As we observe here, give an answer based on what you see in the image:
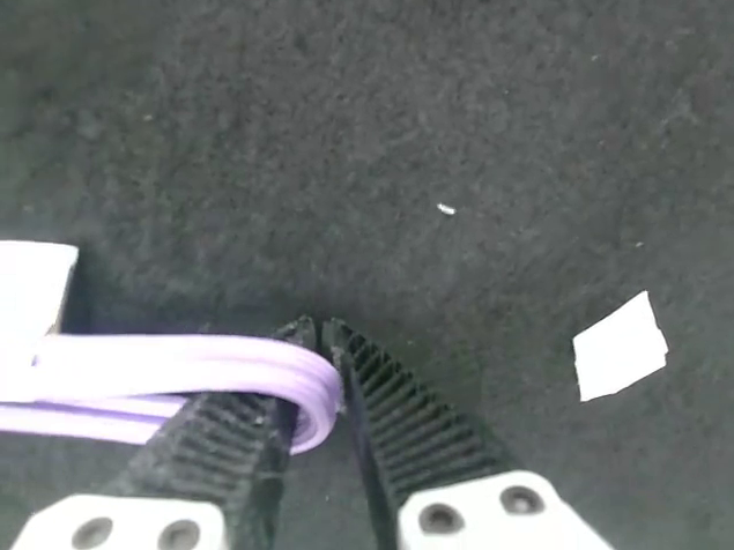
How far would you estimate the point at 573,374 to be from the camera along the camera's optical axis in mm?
134

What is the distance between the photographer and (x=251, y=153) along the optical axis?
0.345 ft

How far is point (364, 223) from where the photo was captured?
0.113m

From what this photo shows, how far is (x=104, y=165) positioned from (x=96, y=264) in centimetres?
2.0

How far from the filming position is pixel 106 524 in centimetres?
7.4

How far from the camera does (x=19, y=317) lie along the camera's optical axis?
99 mm

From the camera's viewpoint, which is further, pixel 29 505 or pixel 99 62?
pixel 29 505

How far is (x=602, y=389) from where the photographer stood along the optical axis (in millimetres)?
137

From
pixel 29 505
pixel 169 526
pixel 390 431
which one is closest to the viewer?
pixel 169 526

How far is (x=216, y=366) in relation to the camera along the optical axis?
9.9cm

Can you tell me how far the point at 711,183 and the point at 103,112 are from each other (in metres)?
0.133

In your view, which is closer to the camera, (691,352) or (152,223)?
(152,223)

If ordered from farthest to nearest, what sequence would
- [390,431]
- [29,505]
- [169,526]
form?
1. [29,505]
2. [390,431]
3. [169,526]

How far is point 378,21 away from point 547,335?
0.082 m

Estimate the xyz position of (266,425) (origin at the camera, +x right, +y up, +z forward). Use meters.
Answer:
(-0.019, -0.028, 0.097)

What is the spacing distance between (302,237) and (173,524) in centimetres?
5.9

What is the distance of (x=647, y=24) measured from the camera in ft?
0.358

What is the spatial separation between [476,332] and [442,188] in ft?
0.119

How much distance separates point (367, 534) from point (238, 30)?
0.410 ft

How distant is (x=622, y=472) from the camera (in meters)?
0.147

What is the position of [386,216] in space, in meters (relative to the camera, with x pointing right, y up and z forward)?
(0.004, 0.013, 0.114)

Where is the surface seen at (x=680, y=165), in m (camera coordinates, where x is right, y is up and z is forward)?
(0.071, 0.025, 0.120)
